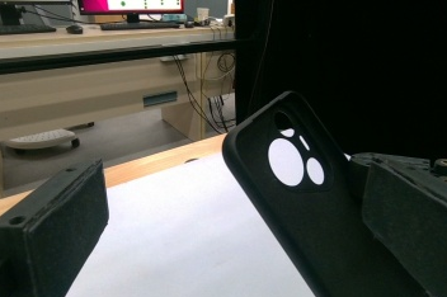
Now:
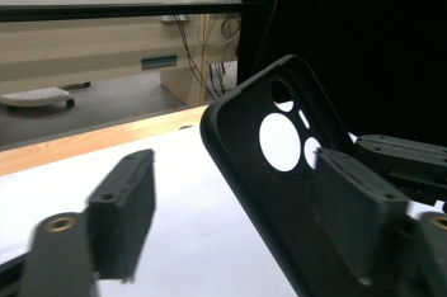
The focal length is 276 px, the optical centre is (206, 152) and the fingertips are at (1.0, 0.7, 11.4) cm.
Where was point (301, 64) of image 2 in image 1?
[298, 98]
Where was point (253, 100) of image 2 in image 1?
[261, 128]
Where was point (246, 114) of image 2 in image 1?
[257, 139]
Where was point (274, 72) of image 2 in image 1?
[277, 106]
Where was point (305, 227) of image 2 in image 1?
[314, 233]
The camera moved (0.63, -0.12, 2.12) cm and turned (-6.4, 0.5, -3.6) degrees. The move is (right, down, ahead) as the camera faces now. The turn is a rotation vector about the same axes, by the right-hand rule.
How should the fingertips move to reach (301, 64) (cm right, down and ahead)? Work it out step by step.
Same point in image 1: (298, 98)
Lens distortion: small
Without the rotation = (298, 98) rotated by (6.4, -0.5, 3.6) degrees = (302, 71)
Parallax in y = 71 - 64 = 7 px, too small to triangulate
Depth ≈ 14.1 cm
Right of the camera = (x - centre x) * depth / focal length = (301 - 206) * 14.1 / 276 = 4.9 cm
Down from the camera = (y - centre y) * depth / focal length = (64 - 152) * 14.1 / 276 = -4.5 cm
From the fingertips = (right, down, depth) - fingertips = (4.9, -4.5, 14.1) - (1.0, 0.7, 11.4) = (3.9, -5.2, 2.7) cm
Between the fingers? no
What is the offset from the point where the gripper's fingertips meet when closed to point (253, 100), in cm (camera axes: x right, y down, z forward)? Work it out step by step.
Same point in image 1: (261, 128)
Lens distortion: small
Without the rotation = (261, 128) rotated by (6.4, -0.5, 3.6) degrees = (262, 100)
Parallax in x = 262 - 253 = 9 px, too small to triangulate
Depth ≈ 12.2 cm
Right of the camera = (x - centre x) * depth / focal length = (253 - 206) * 12.2 / 276 = 2.1 cm
Down from the camera = (y - centre y) * depth / focal length = (100 - 152) * 12.2 / 276 = -2.3 cm
From the fingertips = (right, down, depth) - fingertips = (2.1, -2.3, 12.2) - (1.0, 0.7, 11.4) = (1.1, -3.0, 0.8) cm
Between the fingers? no
